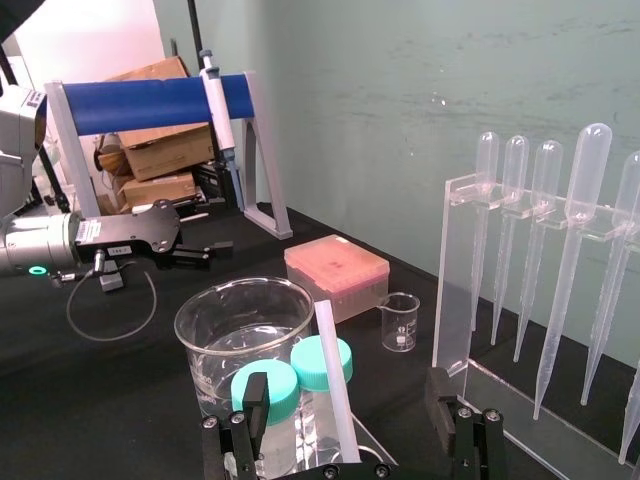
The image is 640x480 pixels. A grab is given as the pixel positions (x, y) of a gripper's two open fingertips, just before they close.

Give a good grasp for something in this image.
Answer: [[369, 325], [428, 328]]

